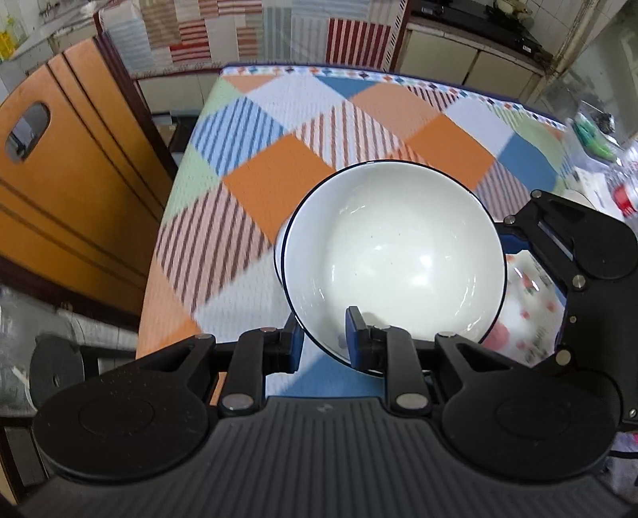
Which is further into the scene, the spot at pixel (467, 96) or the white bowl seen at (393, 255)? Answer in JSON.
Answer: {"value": "spot at pixel (467, 96)"}
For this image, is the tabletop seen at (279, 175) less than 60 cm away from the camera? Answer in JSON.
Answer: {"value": true}
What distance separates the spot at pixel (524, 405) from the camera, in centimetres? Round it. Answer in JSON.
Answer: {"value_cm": 5}
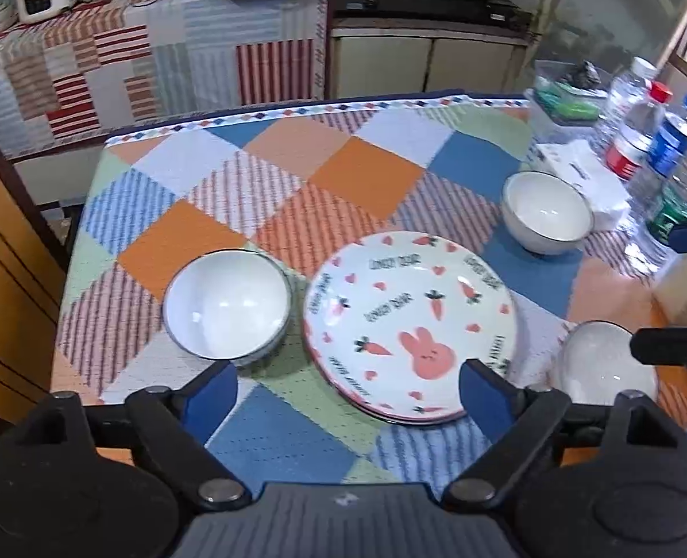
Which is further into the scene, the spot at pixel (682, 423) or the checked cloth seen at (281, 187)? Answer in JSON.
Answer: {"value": "checked cloth seen at (281, 187)"}
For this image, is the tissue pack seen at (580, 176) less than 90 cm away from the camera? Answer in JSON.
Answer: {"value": true}
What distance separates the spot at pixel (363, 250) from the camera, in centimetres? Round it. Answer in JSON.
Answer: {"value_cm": 44}
